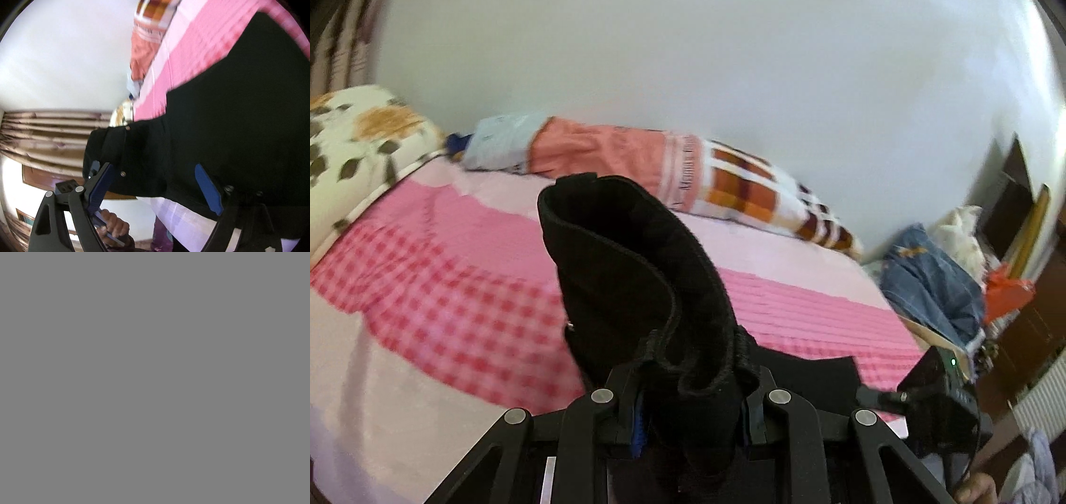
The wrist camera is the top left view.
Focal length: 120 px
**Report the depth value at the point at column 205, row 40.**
15.5 cm.

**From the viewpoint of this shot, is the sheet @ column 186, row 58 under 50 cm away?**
Yes.

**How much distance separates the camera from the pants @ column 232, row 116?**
11.6 cm.

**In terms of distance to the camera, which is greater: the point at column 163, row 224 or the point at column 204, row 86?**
The point at column 163, row 224.

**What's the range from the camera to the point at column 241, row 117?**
10.4 cm.

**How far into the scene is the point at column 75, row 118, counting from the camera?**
112.0 cm.

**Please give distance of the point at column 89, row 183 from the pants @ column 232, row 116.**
15.9 cm.

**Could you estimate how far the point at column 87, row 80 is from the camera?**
75.9 cm.

